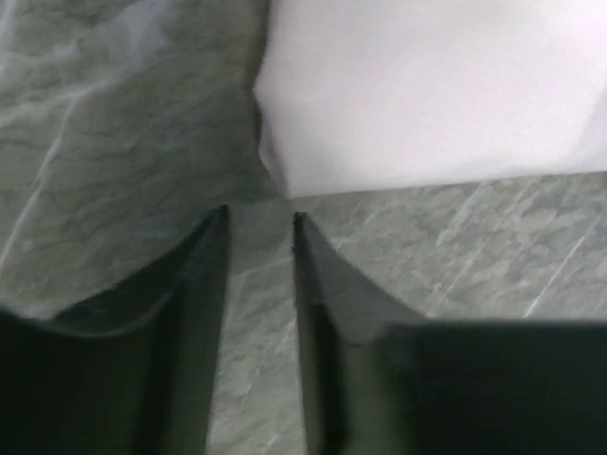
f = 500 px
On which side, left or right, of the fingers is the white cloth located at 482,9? Right
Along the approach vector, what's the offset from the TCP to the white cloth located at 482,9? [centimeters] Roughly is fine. 5 cm
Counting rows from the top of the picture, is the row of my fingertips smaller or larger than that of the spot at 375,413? Smaller
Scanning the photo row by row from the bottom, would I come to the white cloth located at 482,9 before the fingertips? No
